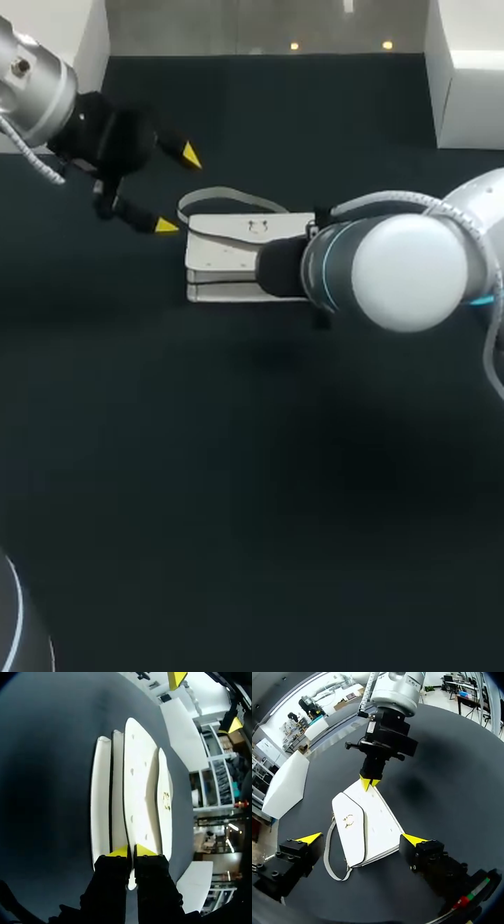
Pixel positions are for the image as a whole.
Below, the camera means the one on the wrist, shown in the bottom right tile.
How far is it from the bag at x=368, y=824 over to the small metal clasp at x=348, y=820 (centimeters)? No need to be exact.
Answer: Roughly 5 cm.
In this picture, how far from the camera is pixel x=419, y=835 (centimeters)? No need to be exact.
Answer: Depth: 23 cm.
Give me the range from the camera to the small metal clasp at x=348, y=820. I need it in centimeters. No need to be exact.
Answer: About 25 cm.
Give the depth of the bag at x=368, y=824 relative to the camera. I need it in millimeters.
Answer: I'd estimate 228 mm.
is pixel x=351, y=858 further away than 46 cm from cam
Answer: Nope
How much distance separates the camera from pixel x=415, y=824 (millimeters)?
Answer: About 249 mm.
